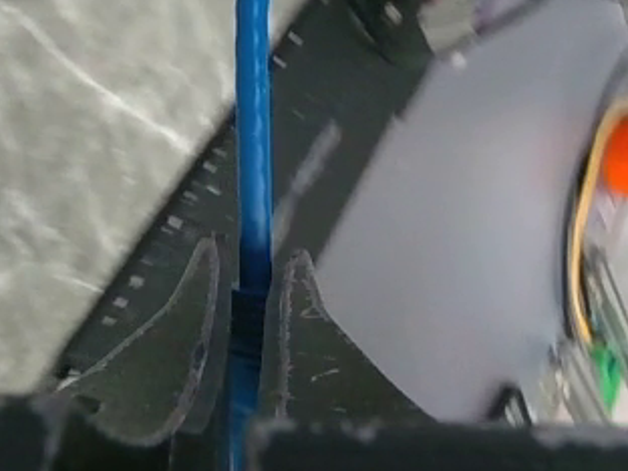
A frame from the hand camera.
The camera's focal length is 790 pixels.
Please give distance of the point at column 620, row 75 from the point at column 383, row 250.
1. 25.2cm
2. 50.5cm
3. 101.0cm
2.

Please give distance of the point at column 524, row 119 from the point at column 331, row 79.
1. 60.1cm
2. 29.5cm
2.

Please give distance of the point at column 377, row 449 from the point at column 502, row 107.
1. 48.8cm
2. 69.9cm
2.

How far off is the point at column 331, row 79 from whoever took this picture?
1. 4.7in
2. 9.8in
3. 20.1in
3.

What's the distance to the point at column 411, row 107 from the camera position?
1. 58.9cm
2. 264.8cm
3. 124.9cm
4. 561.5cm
1.

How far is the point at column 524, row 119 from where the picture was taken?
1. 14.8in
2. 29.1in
2.

